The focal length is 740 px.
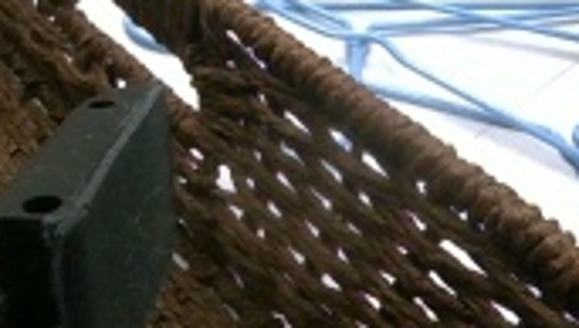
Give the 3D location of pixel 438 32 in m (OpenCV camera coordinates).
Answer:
(0.078, -0.068, 0.380)

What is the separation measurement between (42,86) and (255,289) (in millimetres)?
137

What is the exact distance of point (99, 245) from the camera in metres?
0.084

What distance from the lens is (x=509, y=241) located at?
0.143 m

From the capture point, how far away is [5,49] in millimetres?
331

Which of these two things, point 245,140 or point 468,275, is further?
point 245,140

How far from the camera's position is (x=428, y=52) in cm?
36.8

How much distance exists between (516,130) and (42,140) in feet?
0.673

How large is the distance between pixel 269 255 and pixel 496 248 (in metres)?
0.087

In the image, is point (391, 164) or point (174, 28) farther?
point (174, 28)

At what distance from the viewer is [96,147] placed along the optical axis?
9.3cm

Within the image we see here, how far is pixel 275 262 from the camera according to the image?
21.7cm

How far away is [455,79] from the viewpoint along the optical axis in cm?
35.3

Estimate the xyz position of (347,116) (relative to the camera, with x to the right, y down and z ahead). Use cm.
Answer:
(1.4, -1.1, 17.0)

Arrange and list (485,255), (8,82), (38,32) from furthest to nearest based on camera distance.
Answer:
(8,82) → (38,32) → (485,255)

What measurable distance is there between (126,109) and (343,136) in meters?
0.080

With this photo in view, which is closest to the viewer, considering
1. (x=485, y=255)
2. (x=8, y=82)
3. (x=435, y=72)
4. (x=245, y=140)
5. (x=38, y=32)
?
(x=485, y=255)

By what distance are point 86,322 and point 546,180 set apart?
10.40 inches

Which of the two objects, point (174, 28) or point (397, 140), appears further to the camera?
point (174, 28)

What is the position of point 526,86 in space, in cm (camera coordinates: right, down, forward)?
(11.6, -3.8, 35.3)

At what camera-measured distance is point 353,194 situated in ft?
0.589

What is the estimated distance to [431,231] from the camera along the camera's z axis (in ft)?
0.528

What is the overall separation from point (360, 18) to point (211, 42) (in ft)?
0.642
